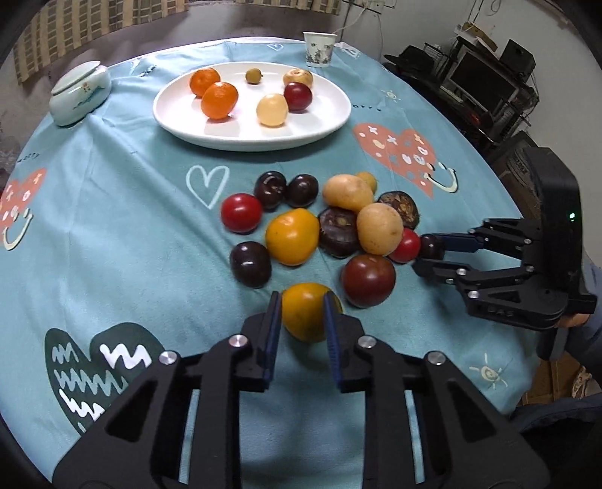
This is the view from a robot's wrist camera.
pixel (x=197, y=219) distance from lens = 16.8 centimeters
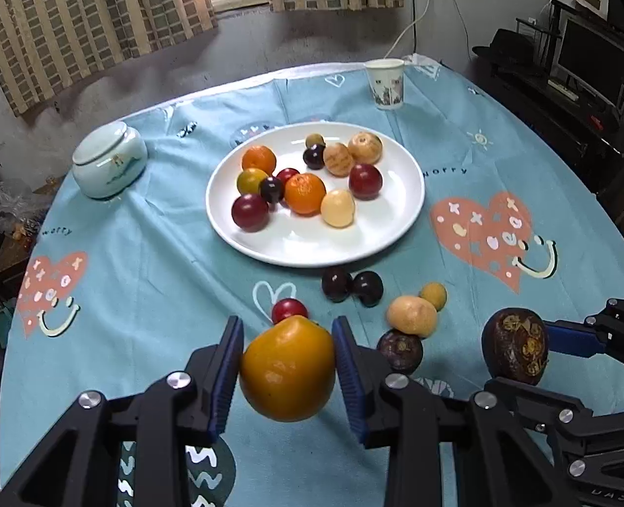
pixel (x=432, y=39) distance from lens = 95.9 centimeters
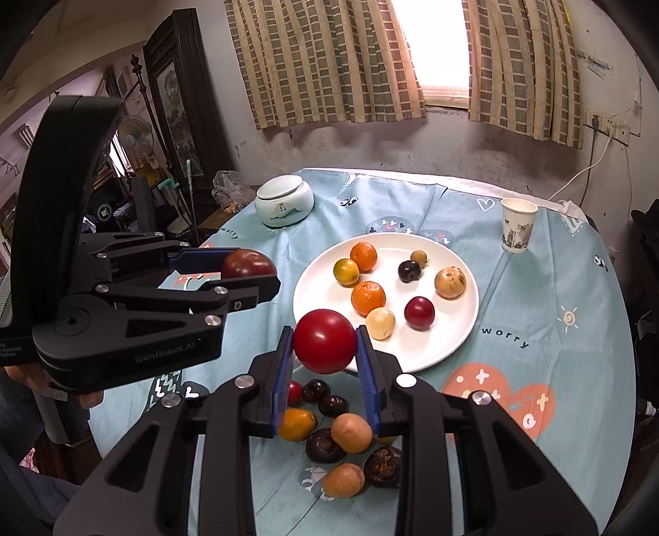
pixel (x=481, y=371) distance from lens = 24.0 centimeters
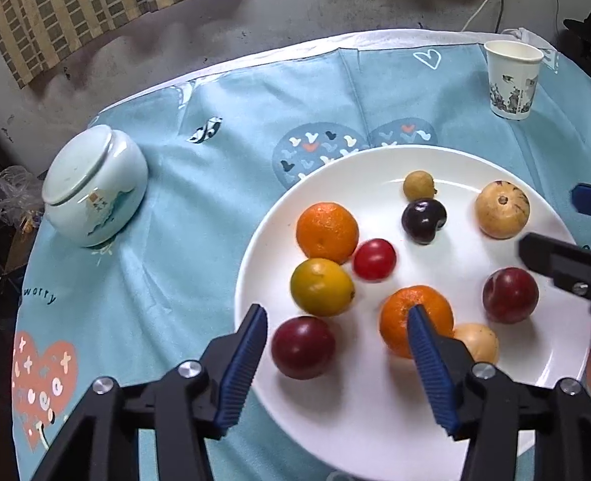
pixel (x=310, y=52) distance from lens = 40.0 centimeters
